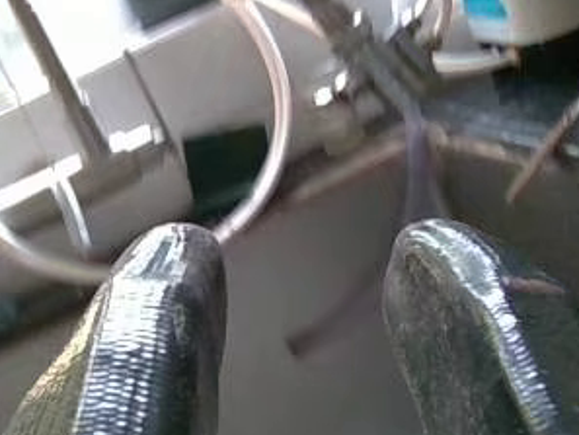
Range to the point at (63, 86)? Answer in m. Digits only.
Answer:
0.500
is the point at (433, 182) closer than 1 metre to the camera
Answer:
yes
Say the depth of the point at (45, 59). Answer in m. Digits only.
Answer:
0.494
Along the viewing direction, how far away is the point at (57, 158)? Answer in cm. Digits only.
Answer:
54.1
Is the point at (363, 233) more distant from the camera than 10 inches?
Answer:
yes
